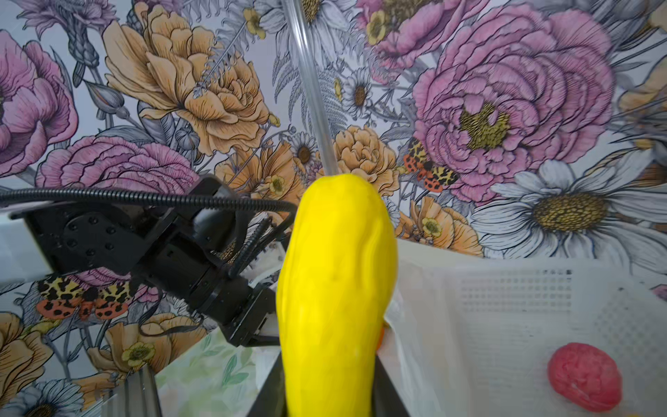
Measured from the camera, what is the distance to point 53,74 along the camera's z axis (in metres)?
0.424

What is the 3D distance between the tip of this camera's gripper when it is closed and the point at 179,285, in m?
0.223

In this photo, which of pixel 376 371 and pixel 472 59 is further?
pixel 472 59

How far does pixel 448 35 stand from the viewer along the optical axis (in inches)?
19.06

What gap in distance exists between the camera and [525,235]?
53.4cm

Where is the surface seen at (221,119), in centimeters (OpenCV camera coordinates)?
(-27.9, -25.1, 62.0)

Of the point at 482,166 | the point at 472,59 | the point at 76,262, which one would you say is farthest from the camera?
the point at 482,166

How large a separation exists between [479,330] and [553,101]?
40.7cm

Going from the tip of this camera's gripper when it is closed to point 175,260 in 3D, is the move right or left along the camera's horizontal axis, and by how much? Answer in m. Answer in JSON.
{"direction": "left", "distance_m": 0.158}

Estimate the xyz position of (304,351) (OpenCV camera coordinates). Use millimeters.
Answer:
(-6, 32, 61)

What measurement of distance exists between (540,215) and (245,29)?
833 mm

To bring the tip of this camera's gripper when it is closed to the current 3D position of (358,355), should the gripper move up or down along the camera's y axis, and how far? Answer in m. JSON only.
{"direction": "up", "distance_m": 0.018}

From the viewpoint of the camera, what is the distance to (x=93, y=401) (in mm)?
522

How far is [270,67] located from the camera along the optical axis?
0.689m

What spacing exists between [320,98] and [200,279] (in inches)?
27.82

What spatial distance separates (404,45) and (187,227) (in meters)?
0.596

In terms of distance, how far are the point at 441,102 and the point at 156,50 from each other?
648 mm

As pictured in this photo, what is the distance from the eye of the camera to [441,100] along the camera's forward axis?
541 mm

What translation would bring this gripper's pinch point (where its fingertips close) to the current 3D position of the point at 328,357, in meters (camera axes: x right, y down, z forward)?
(0.001, -0.018, -0.035)

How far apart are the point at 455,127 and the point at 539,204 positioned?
0.762 ft

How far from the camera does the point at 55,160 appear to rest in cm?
43.9

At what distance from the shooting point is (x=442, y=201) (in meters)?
0.642

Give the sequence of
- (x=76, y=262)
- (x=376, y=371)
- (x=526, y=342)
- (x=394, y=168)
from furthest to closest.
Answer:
(x=394, y=168) > (x=526, y=342) > (x=76, y=262) > (x=376, y=371)

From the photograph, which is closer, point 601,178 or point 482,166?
point 601,178

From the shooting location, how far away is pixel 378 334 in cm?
6.6

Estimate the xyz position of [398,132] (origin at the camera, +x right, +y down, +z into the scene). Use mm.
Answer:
(200, -230, 650)

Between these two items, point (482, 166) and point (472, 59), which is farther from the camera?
point (482, 166)
